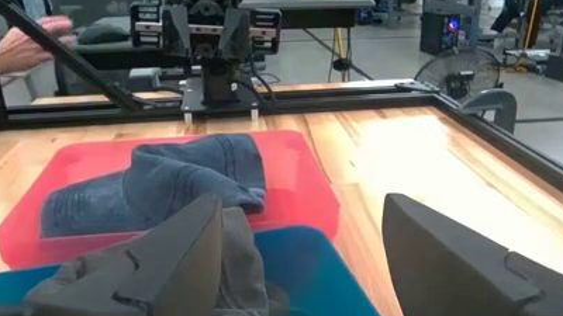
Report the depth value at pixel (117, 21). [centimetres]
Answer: 128.1 cm
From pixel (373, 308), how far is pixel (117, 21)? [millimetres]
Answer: 1245 mm
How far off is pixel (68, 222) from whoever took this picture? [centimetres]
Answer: 36.9 cm
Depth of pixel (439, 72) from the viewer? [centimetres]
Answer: 326.6 cm
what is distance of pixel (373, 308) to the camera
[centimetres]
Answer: 25.8 cm
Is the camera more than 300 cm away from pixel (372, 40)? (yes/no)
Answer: yes
